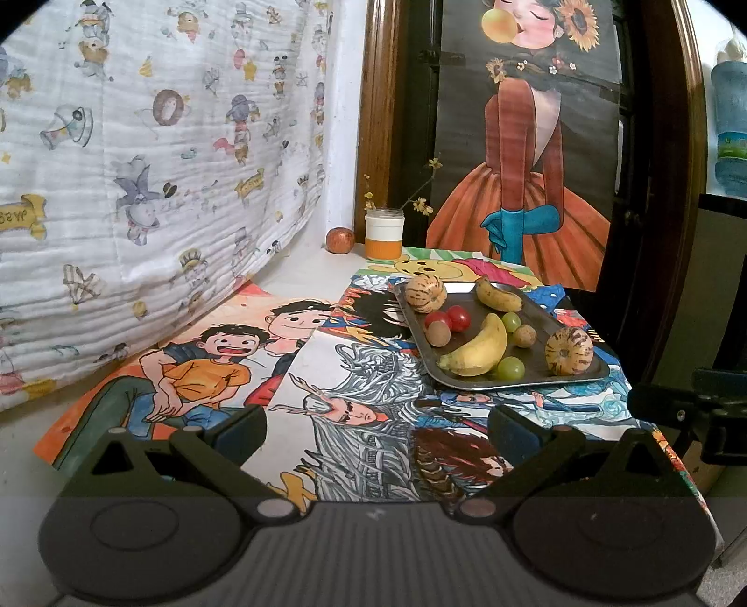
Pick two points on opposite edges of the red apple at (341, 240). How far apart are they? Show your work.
Actual size: about 6.6 cm
Opposite edges: (325, 239), (354, 241)
Apparent size = sqrt((354 - 325)^2 + (241 - 239)^2) = 29 px
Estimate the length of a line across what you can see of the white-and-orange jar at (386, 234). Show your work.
Actual size: about 7.8 cm
Opposite edges: (365, 233), (402, 236)
Apparent size = sqrt((402 - 365)^2 + (236 - 233)^2) = 37 px
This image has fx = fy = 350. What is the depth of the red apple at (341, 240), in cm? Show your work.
Depth = focal length * actual size / apparent size = 350 * 6.6 / 29 = 79.7 cm
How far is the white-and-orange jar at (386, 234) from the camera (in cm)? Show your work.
Depth = focal length * actual size / apparent size = 350 * 7.8 / 37 = 73.8 cm
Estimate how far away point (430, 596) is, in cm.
3.8
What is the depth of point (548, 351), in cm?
31.5
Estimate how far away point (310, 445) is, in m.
0.21
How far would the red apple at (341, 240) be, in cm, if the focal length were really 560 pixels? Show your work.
Depth = focal length * actual size / apparent size = 560 * 6.6 / 29 = 127.4 cm
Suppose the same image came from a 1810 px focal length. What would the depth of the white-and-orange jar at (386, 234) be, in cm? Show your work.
Depth = focal length * actual size / apparent size = 1810 * 7.8 / 37 = 381.6 cm
